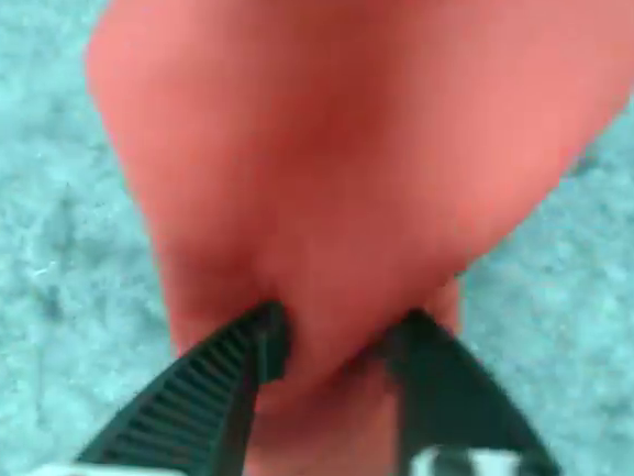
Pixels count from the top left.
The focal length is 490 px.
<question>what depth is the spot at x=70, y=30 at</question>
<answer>Approximately 14.0 cm.</answer>
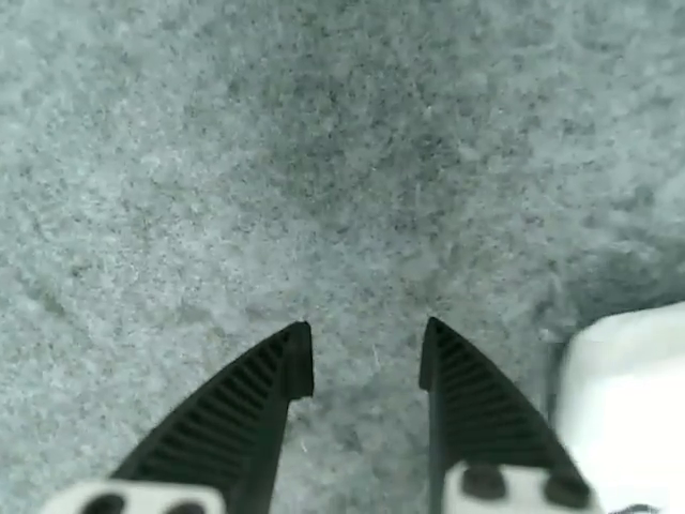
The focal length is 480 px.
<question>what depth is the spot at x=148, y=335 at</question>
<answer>Approximately 16.5 cm.</answer>
